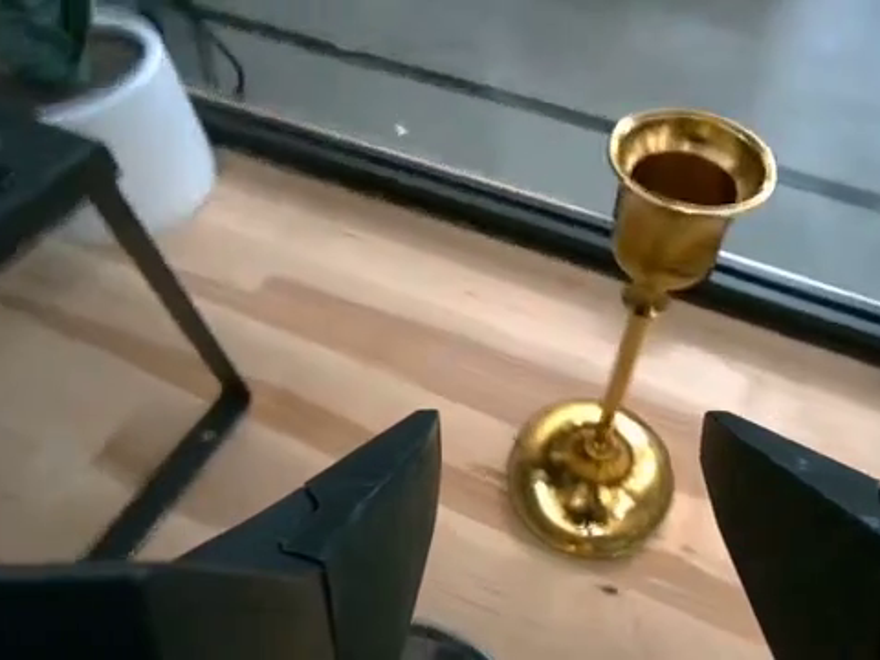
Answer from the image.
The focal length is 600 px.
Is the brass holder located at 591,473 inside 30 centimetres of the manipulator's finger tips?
yes
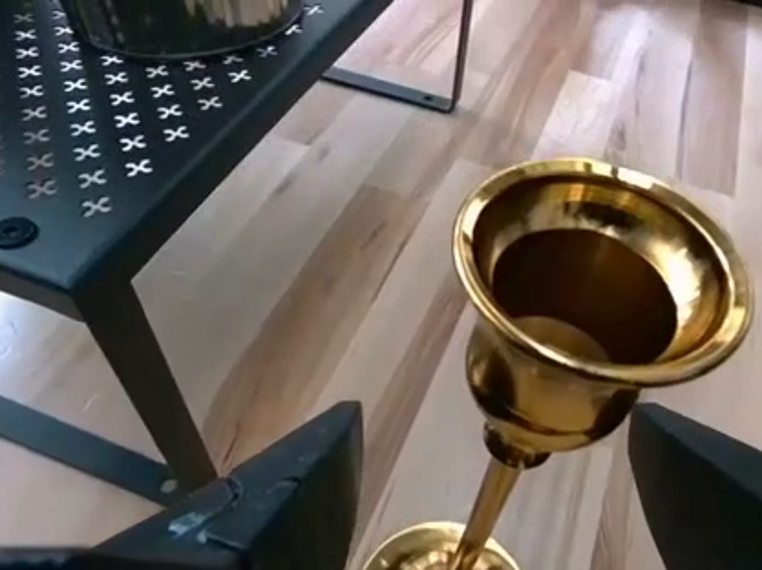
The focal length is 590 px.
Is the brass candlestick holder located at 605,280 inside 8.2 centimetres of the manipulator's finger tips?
yes
